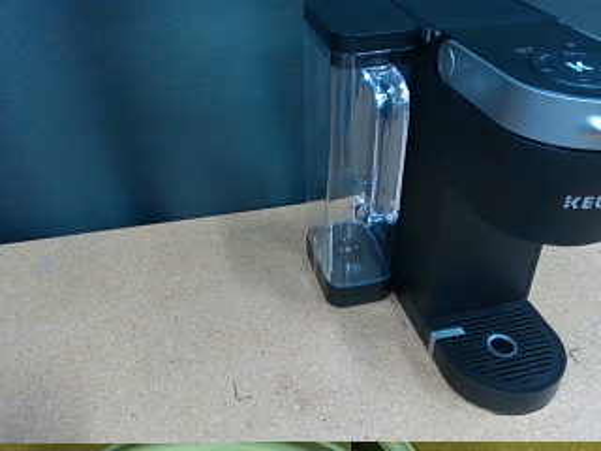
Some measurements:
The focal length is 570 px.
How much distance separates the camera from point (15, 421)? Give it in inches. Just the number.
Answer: 20.7
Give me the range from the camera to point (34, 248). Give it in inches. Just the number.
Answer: 28.7
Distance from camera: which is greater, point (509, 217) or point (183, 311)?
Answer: point (183, 311)
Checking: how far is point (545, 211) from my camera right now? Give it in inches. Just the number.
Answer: 15.9
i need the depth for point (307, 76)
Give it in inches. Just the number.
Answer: 22.3
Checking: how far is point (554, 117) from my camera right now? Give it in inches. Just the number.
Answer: 14.5
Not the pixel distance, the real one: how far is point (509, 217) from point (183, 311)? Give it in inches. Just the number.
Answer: 14.7
